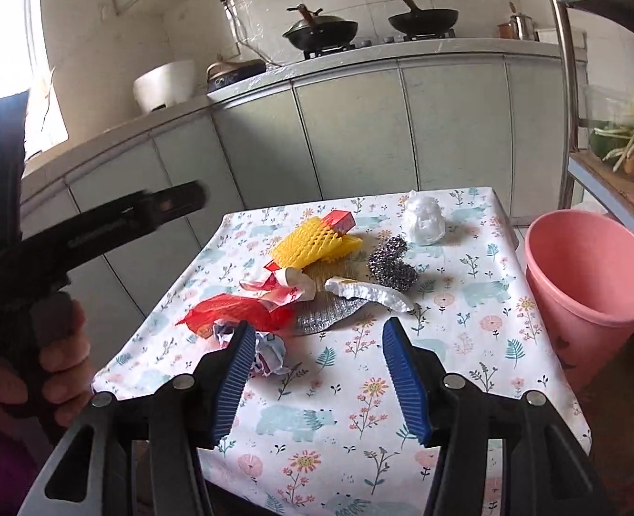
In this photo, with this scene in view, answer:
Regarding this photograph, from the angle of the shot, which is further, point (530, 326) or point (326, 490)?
point (530, 326)

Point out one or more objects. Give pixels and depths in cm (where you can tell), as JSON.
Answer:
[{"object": "pink bin", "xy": [591, 287]}, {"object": "table", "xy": [460, 364], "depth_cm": 22.3}]

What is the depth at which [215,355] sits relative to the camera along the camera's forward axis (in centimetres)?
9.2

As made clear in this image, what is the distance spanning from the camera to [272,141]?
1.093m

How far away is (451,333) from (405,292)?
0.079 metres

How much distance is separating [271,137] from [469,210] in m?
0.888

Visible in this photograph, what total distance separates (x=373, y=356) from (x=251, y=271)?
0.772ft

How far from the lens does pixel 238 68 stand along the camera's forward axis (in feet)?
3.419

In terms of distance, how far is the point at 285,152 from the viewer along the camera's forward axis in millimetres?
1112

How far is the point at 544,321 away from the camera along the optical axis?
262mm

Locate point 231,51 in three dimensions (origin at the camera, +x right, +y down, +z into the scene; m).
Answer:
(-0.500, -1.195, 1.357)

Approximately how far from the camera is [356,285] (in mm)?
304

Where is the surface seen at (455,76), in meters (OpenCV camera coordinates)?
(0.466, -0.608, 0.772)

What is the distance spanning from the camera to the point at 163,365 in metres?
0.305

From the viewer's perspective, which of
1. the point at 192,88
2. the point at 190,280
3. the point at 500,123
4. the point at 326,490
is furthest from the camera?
the point at 192,88

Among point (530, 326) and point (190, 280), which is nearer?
point (530, 326)

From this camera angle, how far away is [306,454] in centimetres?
18.8

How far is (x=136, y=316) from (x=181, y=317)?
496 mm
